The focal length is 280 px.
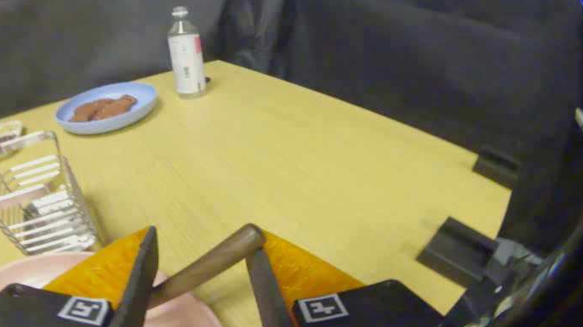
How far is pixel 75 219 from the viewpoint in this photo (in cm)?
17.6

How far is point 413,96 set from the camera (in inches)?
34.80

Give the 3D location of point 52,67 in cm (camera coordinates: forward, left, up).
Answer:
(52.8, 66.7, 30.4)

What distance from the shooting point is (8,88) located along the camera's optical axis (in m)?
0.451

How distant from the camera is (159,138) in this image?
0.383 metres

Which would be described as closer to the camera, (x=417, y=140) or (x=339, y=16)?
(x=417, y=140)

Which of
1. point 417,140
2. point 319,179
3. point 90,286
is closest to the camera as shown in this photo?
point 90,286

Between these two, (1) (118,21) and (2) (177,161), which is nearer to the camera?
(2) (177,161)

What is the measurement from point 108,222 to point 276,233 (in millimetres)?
167

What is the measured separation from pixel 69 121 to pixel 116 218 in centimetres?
30.9

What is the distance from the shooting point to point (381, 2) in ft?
2.531

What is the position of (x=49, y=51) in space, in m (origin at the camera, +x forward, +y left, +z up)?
(0.497, 0.660, 0.353)

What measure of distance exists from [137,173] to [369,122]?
37.0cm

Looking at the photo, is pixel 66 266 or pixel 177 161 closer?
pixel 66 266

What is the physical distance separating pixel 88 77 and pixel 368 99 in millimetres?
969

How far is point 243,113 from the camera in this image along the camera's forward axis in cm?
47.2

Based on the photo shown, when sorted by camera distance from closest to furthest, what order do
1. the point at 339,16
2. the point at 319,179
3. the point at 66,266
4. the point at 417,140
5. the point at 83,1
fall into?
the point at 66,266
the point at 319,179
the point at 417,140
the point at 83,1
the point at 339,16

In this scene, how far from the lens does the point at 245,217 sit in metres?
0.264

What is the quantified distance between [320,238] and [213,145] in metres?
0.215

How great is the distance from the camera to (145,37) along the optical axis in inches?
26.81

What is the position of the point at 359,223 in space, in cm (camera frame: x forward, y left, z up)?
(26.6, -7.0, -6.8)

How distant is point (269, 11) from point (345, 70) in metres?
0.389

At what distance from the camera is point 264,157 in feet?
1.176
